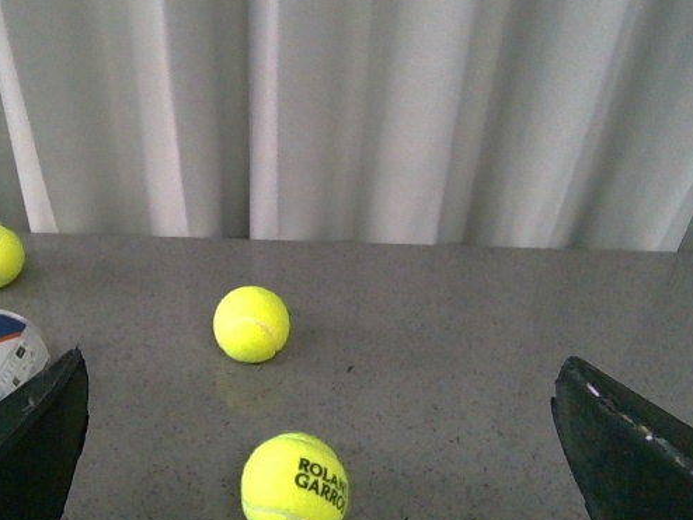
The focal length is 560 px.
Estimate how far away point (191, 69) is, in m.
0.600
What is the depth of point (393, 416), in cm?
45.5
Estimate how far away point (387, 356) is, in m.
0.521
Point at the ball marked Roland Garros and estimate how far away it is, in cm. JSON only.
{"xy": [296, 491], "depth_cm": 33.2}
